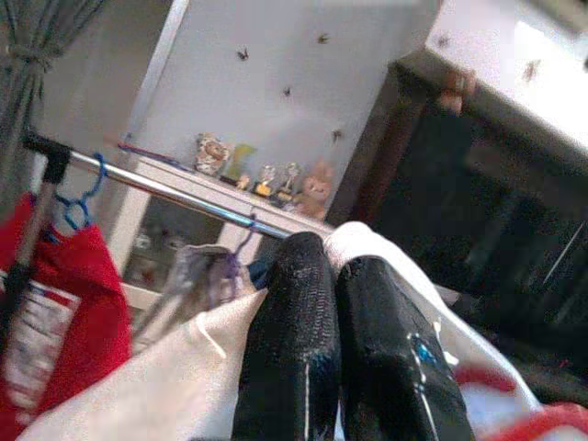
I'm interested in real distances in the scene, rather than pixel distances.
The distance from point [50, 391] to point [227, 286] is 260 mm.
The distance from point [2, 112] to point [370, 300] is 1252 mm.
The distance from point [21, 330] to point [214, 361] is 552 mm.
